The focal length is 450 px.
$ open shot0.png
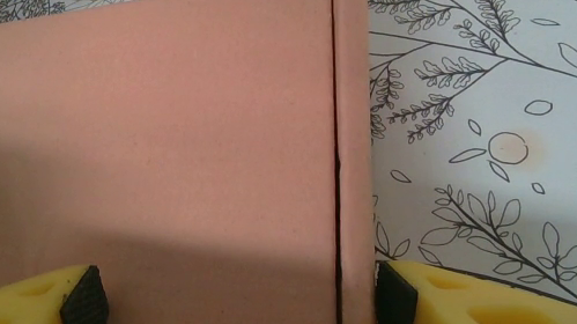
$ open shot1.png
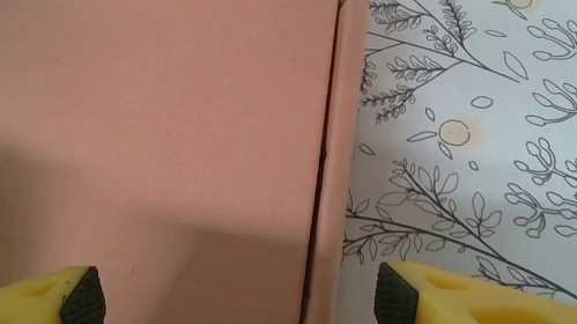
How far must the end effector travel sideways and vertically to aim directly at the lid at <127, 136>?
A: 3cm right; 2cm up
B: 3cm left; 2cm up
B
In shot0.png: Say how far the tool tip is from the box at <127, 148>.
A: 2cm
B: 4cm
B
